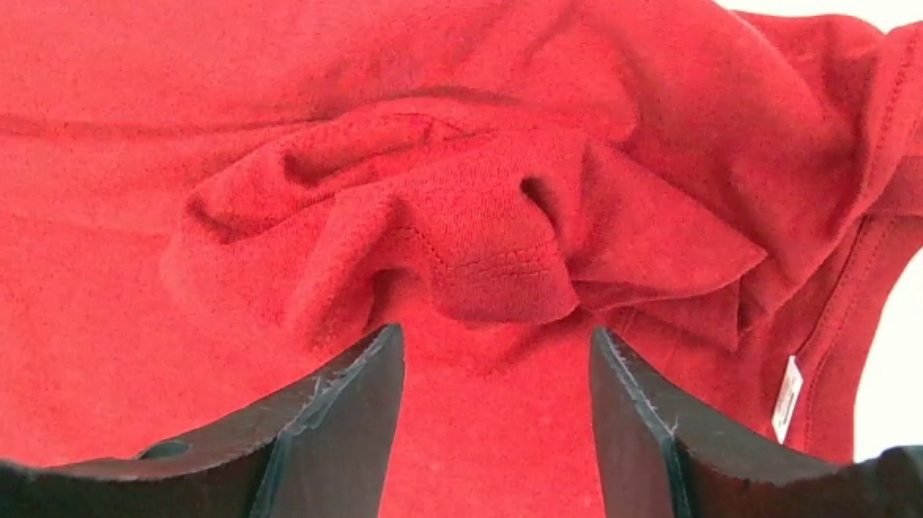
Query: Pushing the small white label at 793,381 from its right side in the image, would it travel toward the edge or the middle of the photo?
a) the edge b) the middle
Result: b)
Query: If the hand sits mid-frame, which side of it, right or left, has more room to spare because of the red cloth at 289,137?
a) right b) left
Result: a)
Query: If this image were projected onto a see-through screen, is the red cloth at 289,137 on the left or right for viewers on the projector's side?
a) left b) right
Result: a)
